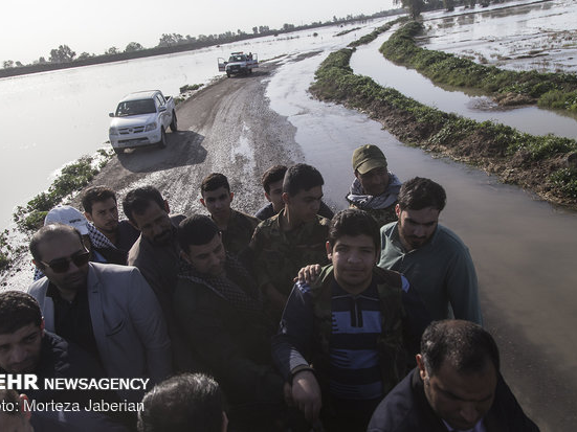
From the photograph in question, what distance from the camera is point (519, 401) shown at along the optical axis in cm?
396

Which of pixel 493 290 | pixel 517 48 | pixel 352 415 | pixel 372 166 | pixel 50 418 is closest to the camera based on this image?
pixel 50 418

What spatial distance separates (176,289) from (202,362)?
576 mm

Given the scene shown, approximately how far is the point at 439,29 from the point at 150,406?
2864 inches

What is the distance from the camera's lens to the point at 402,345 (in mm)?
2453

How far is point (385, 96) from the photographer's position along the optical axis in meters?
18.6

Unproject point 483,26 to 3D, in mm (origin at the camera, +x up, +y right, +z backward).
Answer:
(26483, 27164, -55463)

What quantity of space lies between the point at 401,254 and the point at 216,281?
141 cm

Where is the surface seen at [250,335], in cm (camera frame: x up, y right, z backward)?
(-89, -28, -291)

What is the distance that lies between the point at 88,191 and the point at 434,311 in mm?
3676

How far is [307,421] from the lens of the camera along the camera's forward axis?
217cm

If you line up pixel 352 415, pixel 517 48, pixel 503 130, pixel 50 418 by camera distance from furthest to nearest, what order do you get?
1. pixel 517 48
2. pixel 503 130
3. pixel 352 415
4. pixel 50 418

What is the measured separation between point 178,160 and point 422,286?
39.1 ft

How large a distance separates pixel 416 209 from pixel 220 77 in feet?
132

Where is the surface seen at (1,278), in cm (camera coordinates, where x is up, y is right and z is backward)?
(-120, -548, -732)

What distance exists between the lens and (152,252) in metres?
3.39

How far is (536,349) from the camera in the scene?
4.58 metres

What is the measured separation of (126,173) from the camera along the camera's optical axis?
12.6 metres

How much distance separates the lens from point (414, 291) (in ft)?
8.05

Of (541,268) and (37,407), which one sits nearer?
(37,407)

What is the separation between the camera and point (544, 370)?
4.30m

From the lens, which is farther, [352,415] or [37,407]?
[352,415]

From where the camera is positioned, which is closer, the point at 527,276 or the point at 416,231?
the point at 416,231
